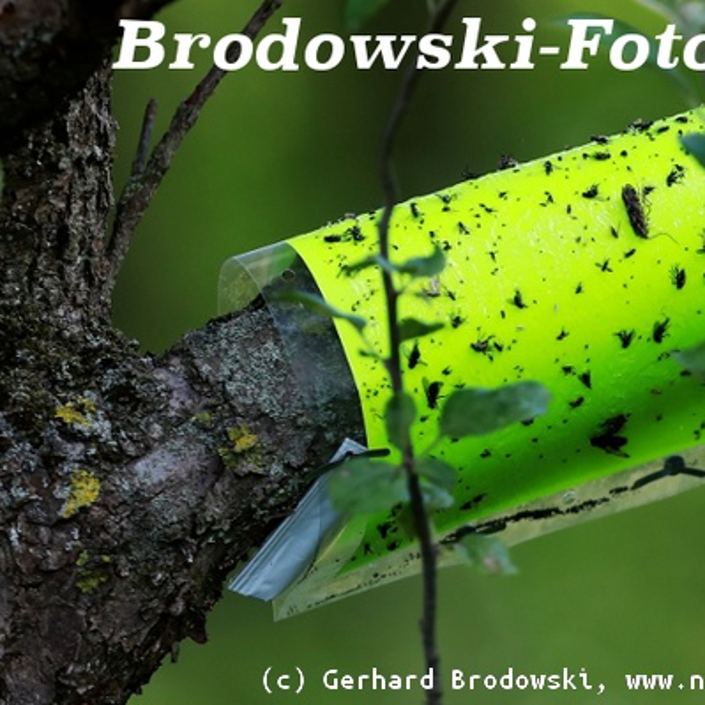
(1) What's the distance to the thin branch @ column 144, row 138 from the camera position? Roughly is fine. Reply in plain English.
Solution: The estimated depth of the thin branch @ column 144, row 138 from the camera is 31 inches.
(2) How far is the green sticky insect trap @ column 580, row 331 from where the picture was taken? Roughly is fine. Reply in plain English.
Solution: The camera is separated from the green sticky insect trap @ column 580, row 331 by 29 inches.
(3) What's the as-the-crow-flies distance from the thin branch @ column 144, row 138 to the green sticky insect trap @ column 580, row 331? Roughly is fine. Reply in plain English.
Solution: The 3D distance between the thin branch @ column 144, row 138 and the green sticky insect trap @ column 580, row 331 comes to 8 inches.
